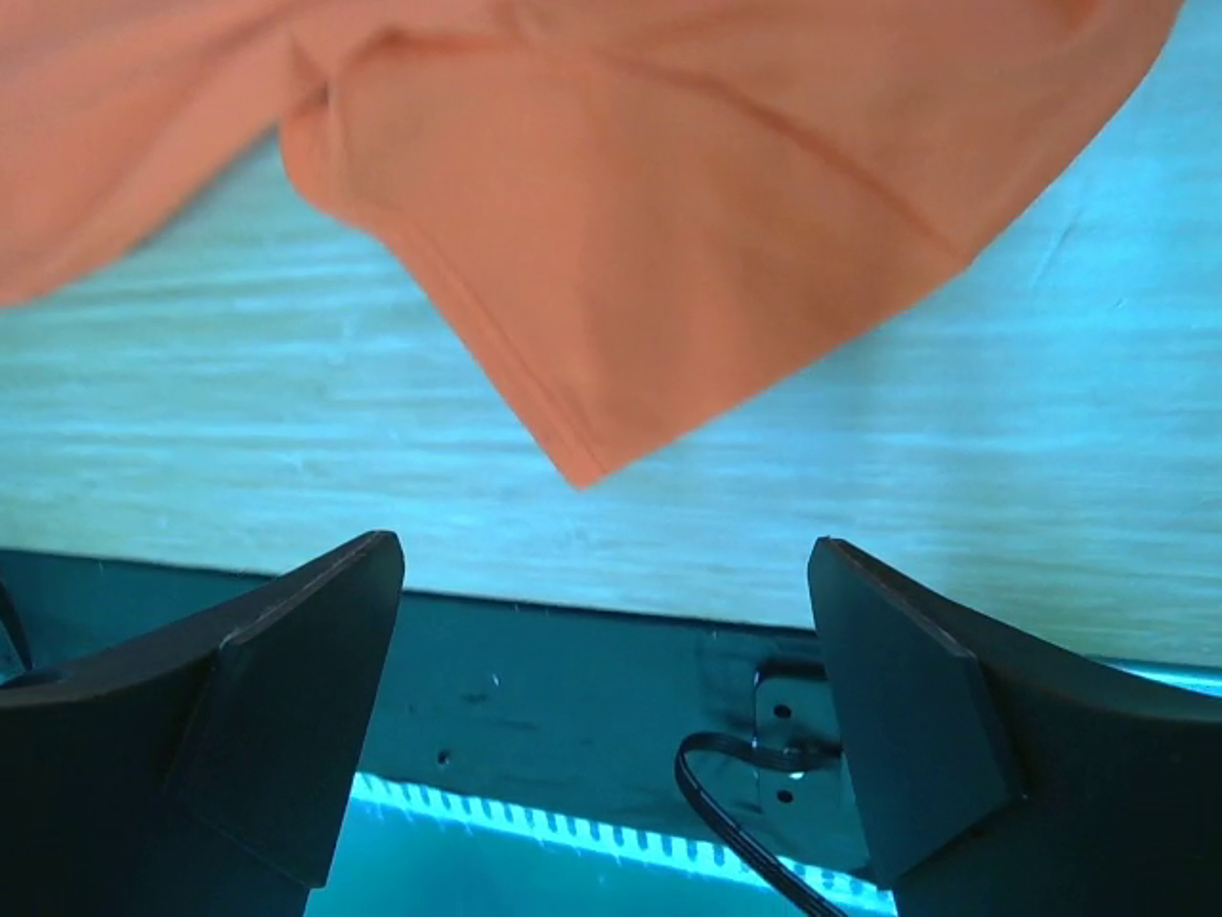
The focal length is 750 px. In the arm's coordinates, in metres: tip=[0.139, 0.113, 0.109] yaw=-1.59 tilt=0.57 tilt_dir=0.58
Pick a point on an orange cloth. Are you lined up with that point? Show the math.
Orange cloth: pixel (655, 201)
Spot straight below the gripper: (711, 397)
Error right in the image ≈ -0.020 m
Error up in the image ≈ 0.058 m
Image right, in the arm's axes = (cos(yaw), sin(yaw)) = (cos(-1.59), sin(-1.59)) = (-0.019, -1.000)
Image up, in the arm's axes = (-sin(yaw), cos(yaw)) = (1.000, -0.019)
Move = error right × image right + error up × image up = -0.020 × (-0.019, -1.000) + 0.058 × (1.000, -0.019) = (0.058, 0.019) m
New position = tip + move = (0.139, 0.113) + (0.058, 0.019) = (0.197, 0.132) m
Distance to move = √(0.058² + 0.019²) = 0.061 m
Lined up (within 0.02 m)? 0.061 ≥ 0.02, so no
